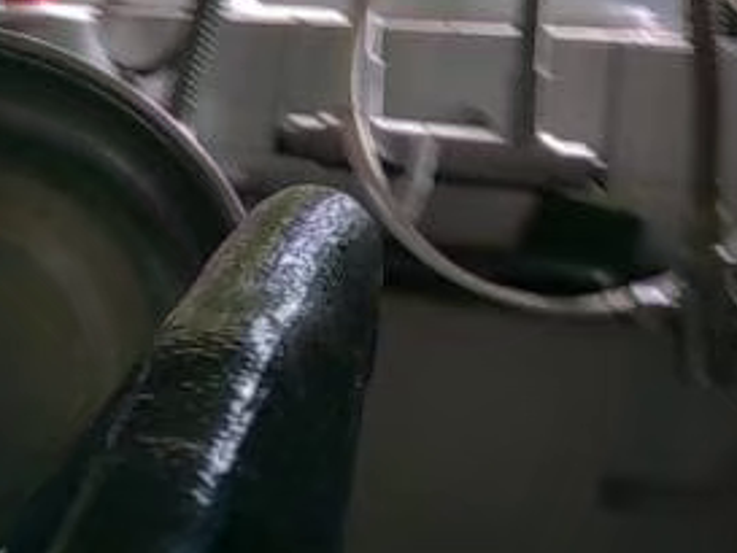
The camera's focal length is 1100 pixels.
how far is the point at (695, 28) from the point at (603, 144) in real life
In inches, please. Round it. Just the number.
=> 6
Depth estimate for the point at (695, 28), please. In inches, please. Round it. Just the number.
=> 16
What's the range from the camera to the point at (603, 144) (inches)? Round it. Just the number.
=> 22
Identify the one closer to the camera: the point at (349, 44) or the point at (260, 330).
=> point at (260, 330)
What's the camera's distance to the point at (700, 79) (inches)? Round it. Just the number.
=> 16
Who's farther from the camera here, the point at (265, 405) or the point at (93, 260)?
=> point at (93, 260)
